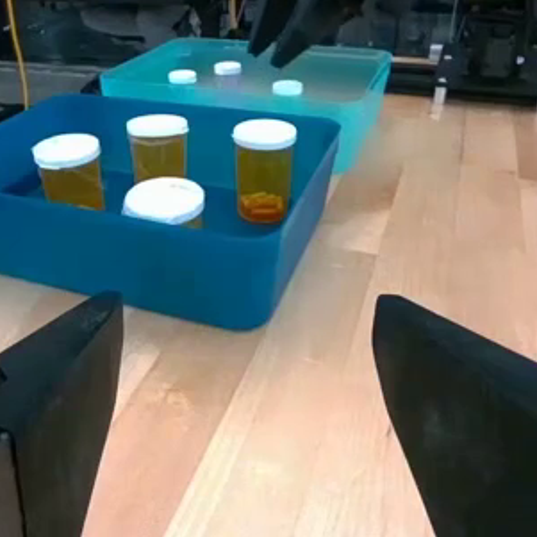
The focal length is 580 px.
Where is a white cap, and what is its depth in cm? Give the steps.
Position in the image: (65, 152)
Opposite edges: (33, 151), (99, 151)
Size in the image = 99 - 33 = 66 px
True size: about 4.5 cm
Distance from the camera = focal length * true size / size in the image = 580 * 4.5 / 66 = 39.5 cm
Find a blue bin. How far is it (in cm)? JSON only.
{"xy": [204, 273], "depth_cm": 31.0}
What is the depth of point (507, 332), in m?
0.322
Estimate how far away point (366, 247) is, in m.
0.404
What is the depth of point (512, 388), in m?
0.068
